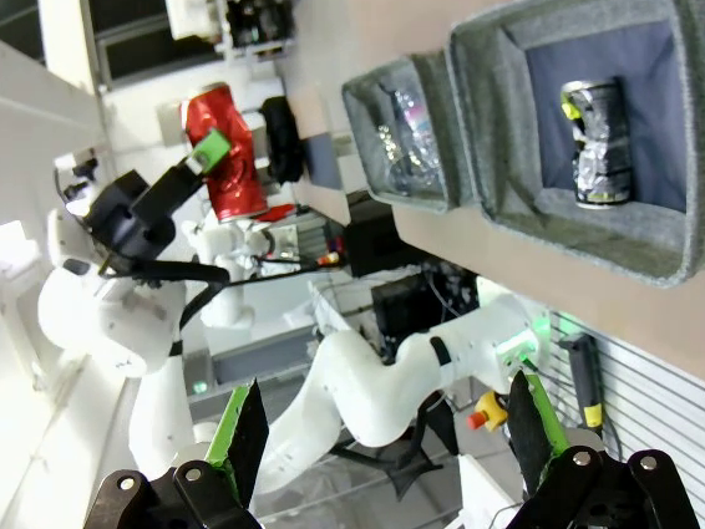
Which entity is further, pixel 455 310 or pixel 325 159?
pixel 455 310

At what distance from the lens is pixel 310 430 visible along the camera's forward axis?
2.536ft

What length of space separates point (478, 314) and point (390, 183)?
0.30 m

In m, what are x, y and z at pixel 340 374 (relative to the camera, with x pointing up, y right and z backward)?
(-0.185, -0.020, -0.762)

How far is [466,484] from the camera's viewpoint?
1079 millimetres

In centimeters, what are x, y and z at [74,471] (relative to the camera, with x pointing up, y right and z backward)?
(-113.1, -152.9, -200.7)

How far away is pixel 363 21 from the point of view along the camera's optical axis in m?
0.80

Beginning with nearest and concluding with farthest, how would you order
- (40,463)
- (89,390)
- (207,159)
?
(207,159), (40,463), (89,390)

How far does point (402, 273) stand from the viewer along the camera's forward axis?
9.781 ft

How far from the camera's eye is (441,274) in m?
2.86

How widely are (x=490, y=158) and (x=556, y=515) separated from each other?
0.46 meters

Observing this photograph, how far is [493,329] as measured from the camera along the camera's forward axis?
2.698ft

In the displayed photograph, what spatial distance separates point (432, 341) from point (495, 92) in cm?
47.4

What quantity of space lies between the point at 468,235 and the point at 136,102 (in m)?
4.12

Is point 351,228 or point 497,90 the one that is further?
point 351,228

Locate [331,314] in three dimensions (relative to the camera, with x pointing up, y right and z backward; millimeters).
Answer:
(-243, -100, -2227)

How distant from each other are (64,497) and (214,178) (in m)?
2.33

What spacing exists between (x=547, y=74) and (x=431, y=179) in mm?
336

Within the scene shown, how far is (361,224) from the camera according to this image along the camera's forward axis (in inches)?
73.99

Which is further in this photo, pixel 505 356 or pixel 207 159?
pixel 505 356

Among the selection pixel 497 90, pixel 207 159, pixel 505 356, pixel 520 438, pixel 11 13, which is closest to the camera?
pixel 520 438

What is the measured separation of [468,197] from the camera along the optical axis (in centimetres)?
59.3

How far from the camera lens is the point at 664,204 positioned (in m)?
0.32
